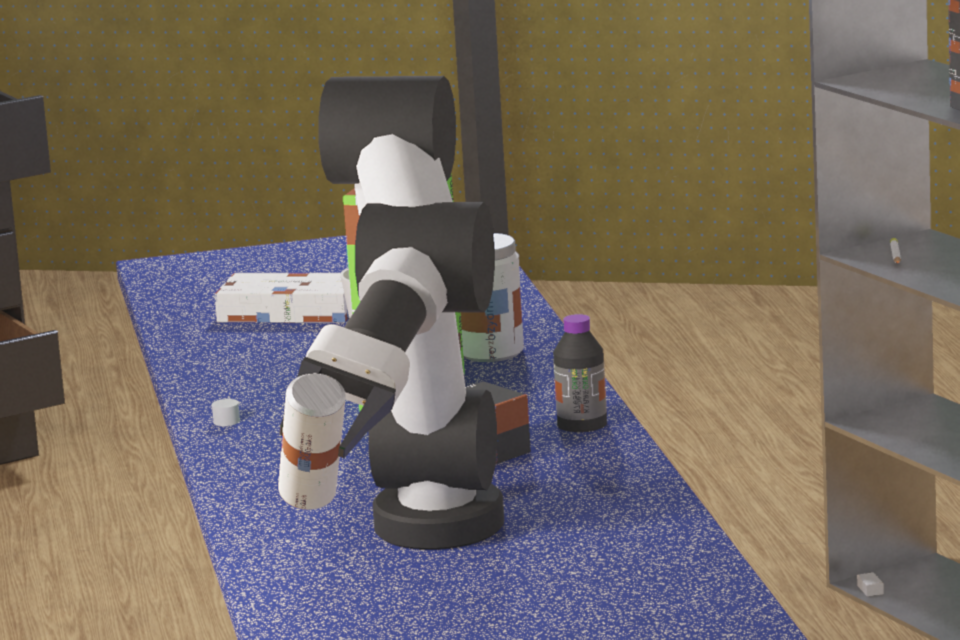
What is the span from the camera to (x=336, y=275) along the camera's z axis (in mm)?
4263

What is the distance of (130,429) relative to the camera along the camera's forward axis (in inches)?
226.62

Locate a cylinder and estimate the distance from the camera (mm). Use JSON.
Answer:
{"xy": [225, 412], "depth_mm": 3828}

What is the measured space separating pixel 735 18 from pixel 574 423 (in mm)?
2594

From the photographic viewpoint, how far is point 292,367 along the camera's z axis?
402.9cm

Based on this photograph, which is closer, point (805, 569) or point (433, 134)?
point (433, 134)

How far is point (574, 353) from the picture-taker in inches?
146.12

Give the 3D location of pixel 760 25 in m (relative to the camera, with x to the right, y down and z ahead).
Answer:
(0.534, -0.561, 6.196)

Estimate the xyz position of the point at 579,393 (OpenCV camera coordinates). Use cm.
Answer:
(11.4, 8.4, 372.2)

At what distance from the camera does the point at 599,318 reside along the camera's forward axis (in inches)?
244.59

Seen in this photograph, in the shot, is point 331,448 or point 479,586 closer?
point 331,448

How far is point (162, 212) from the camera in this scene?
21.806 feet

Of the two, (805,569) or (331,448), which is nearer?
(331,448)

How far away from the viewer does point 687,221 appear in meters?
6.355

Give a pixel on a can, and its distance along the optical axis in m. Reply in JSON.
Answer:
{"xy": [311, 441], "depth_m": 2.931}

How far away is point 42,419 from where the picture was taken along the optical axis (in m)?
5.838

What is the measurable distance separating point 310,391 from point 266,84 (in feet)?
11.898

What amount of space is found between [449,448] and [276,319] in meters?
0.866

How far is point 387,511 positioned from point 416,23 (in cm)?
304.9
